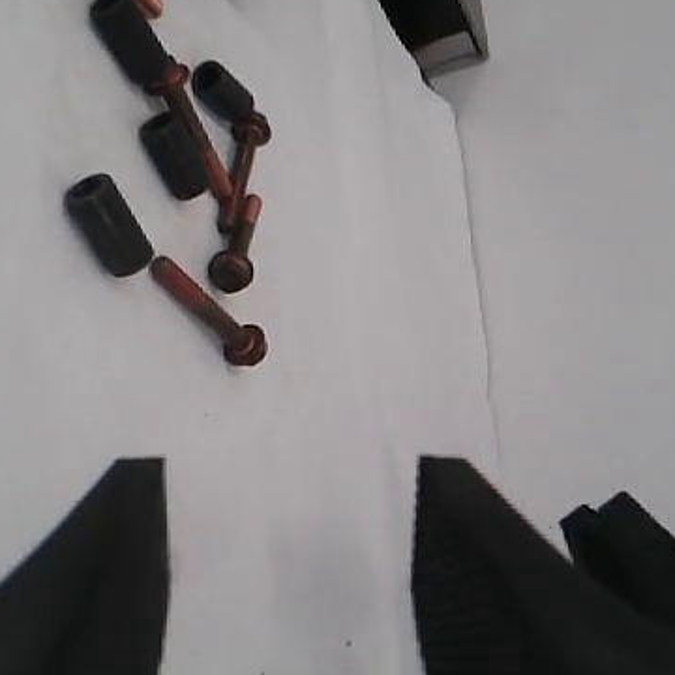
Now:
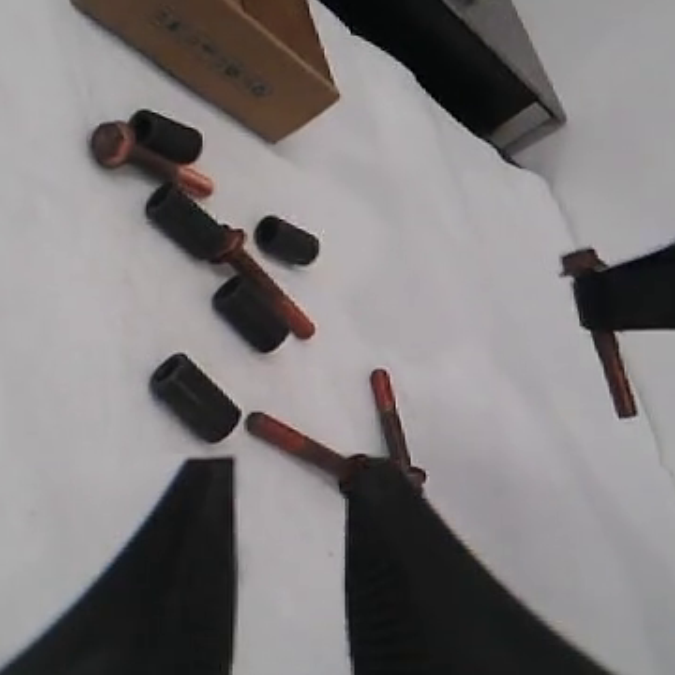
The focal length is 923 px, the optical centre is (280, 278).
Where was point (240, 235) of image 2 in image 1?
[184, 72]
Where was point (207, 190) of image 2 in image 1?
[156, 11]
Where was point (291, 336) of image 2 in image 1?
[208, 192]
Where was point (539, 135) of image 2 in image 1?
[458, 66]
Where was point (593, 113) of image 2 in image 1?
[515, 58]
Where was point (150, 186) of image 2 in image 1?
out of view
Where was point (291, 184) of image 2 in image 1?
[235, 36]
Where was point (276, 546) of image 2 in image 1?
[158, 395]
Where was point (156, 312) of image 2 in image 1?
[83, 124]
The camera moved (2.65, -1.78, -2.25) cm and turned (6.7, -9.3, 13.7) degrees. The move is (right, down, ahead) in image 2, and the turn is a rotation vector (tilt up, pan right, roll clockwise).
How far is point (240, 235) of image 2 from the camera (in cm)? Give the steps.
In image 1: (184, 72)
Lens distortion: small
Corrected for the turn = (184, 72) rotated by (-6.7, 9.3, -13.7) degrees = (301, 193)
Disparity in x = 301 - 240 = 61 px
Pixels from centre = 301 - 280 = 21 px
Depth = (focal length * move right - pixels from centre * move ahead) / disparity = (923 * 2.65 - 21 * (-2.25)) / 61 = (2445.95 - (-47.25)) / 61 = 2493.2 / 61 = 40.9 cm
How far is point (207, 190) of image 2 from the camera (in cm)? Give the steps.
In image 1: (156, 11)
Lens distortion: small
Corrected for the turn = (156, 11) rotated by (-6.7, 9.3, -13.7) degrees = (262, 144)
Disparity in x = 262 - 207 = 55 px
Pixels from centre = 262 - 280 = -18 px
Depth = (focal length * move right - pixels from centre * move ahead) / disparity = (923 * 2.65 - (-18) * (-2.25)) / 55 = (2445.95 - 40.5) / 55 = 2405.45 / 55 = 43.7 cm
